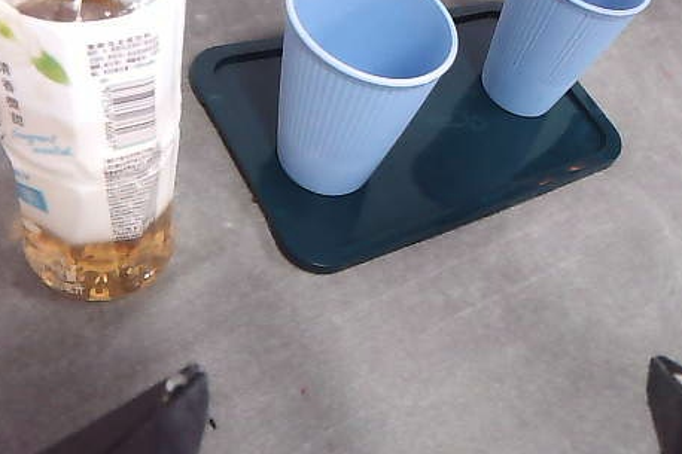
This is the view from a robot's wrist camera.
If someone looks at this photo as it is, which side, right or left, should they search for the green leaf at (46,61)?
Left.
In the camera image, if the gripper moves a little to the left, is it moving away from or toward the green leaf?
Toward.
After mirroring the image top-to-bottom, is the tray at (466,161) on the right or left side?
Right.
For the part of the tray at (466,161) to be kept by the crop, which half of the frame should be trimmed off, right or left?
Left.
